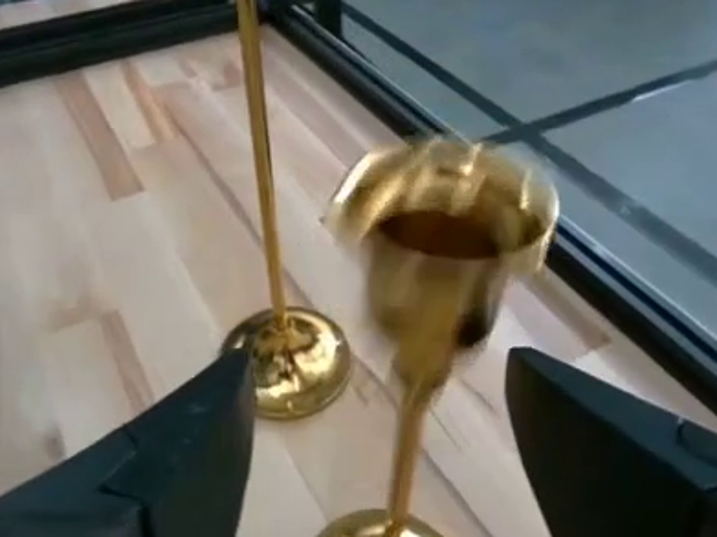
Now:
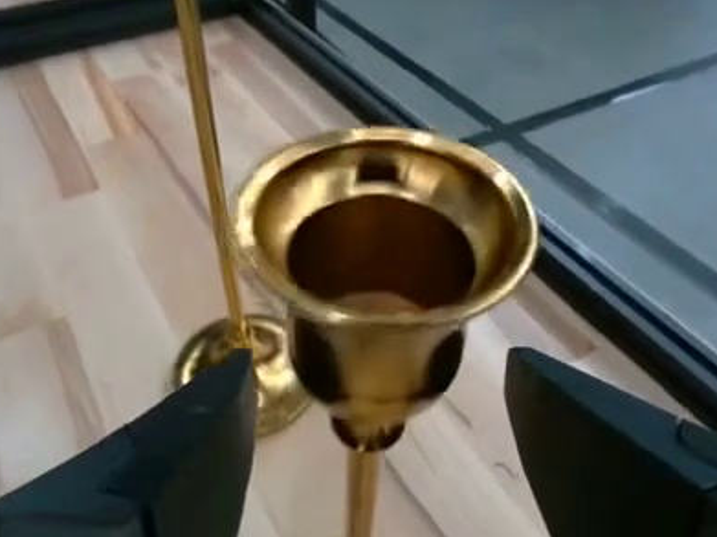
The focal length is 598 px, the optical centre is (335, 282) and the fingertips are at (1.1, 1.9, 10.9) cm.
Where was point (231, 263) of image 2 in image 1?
[277, 258]
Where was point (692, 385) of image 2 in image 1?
[708, 382]
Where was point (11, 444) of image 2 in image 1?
[75, 424]
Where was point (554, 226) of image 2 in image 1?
[571, 225]
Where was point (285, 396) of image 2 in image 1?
[321, 381]
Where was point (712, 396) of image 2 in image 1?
out of view
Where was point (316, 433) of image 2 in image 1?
[351, 414]
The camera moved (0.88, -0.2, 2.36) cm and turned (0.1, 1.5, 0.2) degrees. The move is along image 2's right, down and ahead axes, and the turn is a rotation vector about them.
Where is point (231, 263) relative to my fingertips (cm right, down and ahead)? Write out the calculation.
Match in image 1: (277, 258)
Lens distortion: small
With the camera's turn undone = (277, 258) rotated by (-0.1, -1.5, -0.2) degrees = (261, 259)
Parallax in x = 261 - 231 = 30 px
Pixels from centre = 261 - 335 = -74 px
Depth = (focal length * move right - pixels from centre * move ahead) / parallax = (598 * 0.88 - (-74) * 2.36) / 30 = (526.24 - (-174.64)) / 30 = 700.88 / 30 = 23.4 cm
Right of the camera = (x - centre x) * depth / focal length = (231 - 335) * 23.4 / 598 = -4.1 cm
Down from the camera = (y - centre y) * depth / focal length = (263 - 282) * 23.4 / 598 = -0.7 cm
Offset = (right, down, depth) - fingertips = (-4.1, -0.7, 23.4) - (1.1, 1.9, 10.9) = (-5.2, -2.6, 12.5) cm
Between the fingers? no
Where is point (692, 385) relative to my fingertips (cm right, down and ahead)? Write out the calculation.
Match in image 1: (708, 382)
Lens distortion: small
With the camera's turn undone = (708, 382) rotated by (-0.1, -1.5, -0.2) degrees = (687, 380)
Parallax in x = 687 - 692 = -5 px, too small to triangulate
Estimated depth ~ 27.2 cm
Right of the camera ~ 16.4 cm
Down from the camera ~ 4.8 cm
Offset = (right, down, depth) - fingertips = (16.4, 4.8, 27.2) - (1.1, 1.9, 10.9) = (15.3, 2.9, 16.3) cm
Between the fingers? no
